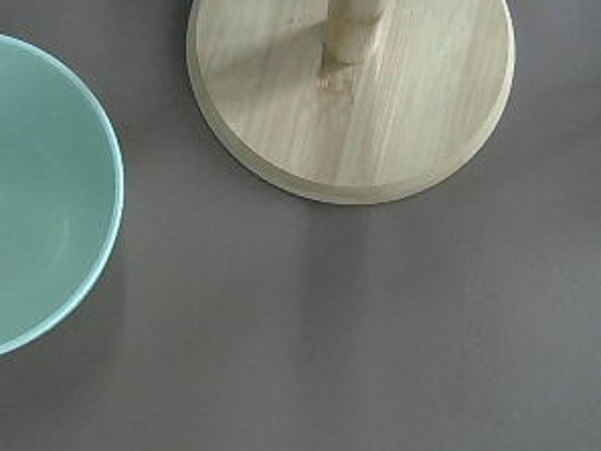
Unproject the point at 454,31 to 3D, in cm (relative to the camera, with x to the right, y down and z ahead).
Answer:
(7.0, -8.8, 43.3)

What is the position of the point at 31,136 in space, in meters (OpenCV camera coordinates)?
(-0.114, -0.038, 0.395)

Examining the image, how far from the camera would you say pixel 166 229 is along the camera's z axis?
16.27 inches

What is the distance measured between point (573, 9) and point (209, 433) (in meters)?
0.261

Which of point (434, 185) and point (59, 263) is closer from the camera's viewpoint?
point (59, 263)

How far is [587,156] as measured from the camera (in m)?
0.433

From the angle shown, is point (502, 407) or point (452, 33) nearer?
point (502, 407)

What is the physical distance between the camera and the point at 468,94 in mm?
426

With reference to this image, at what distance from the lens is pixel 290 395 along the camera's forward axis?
39.7cm

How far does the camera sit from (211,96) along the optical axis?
1.375ft

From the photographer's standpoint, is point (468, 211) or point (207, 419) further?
point (468, 211)

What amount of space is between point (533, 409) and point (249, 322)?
0.127 metres

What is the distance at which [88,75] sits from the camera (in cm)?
43.0

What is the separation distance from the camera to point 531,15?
1.477 ft

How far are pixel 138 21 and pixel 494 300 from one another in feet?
0.680

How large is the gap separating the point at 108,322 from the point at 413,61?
0.588 ft

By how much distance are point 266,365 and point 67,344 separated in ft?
0.281

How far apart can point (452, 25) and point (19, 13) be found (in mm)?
200

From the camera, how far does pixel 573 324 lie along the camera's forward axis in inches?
16.20

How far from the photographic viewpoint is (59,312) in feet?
1.127

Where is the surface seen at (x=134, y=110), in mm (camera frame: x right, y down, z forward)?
(-76, -52, 427)
